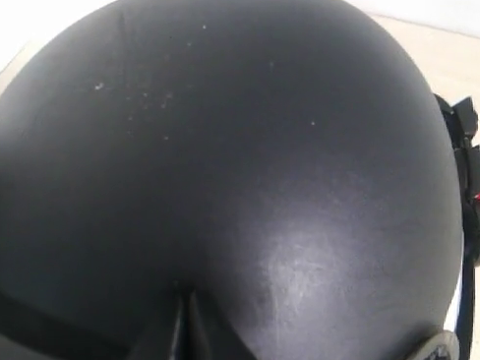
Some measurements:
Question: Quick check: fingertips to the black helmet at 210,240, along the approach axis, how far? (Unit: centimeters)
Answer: 0.5

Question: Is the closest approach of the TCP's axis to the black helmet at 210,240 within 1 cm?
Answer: no

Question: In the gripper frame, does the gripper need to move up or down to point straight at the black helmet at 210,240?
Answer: up

